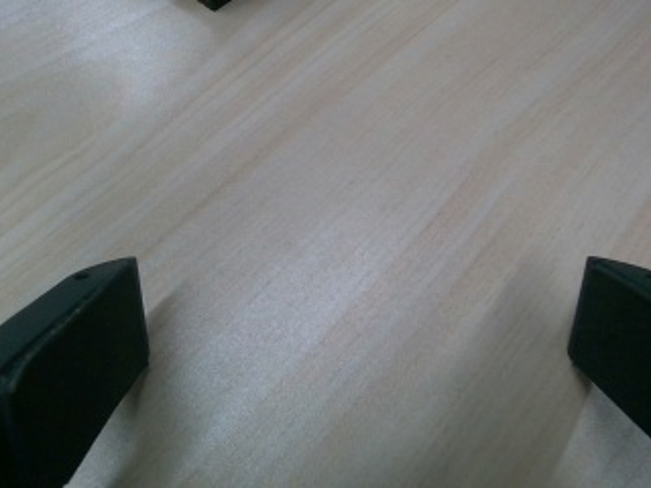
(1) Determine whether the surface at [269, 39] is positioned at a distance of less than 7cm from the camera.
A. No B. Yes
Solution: A. No
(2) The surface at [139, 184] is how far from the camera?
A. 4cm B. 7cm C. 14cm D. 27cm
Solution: C. 14cm
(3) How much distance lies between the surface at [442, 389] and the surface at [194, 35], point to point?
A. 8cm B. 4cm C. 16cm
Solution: C. 16cm
